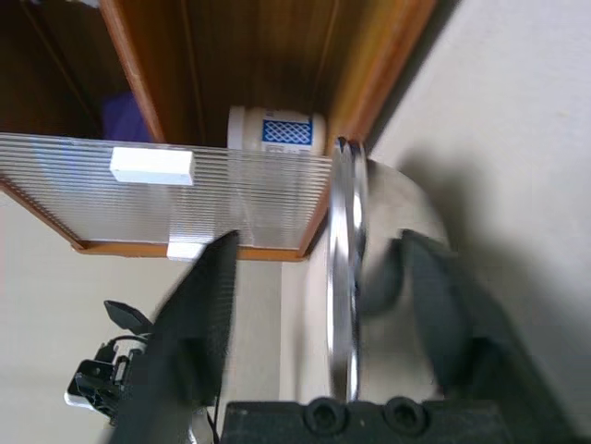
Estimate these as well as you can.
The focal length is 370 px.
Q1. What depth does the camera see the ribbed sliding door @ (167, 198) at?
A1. 382 mm.

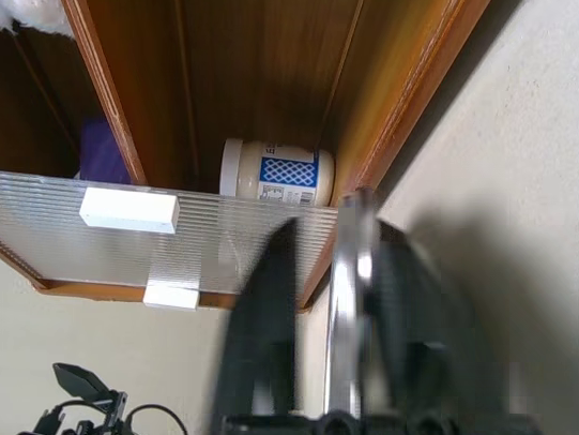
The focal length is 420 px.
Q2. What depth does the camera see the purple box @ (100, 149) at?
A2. 430 mm.

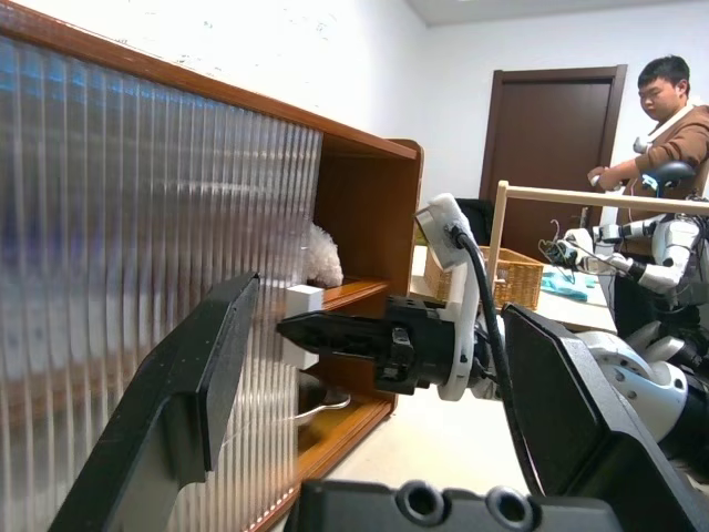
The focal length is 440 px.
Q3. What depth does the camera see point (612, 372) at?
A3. 291 mm.

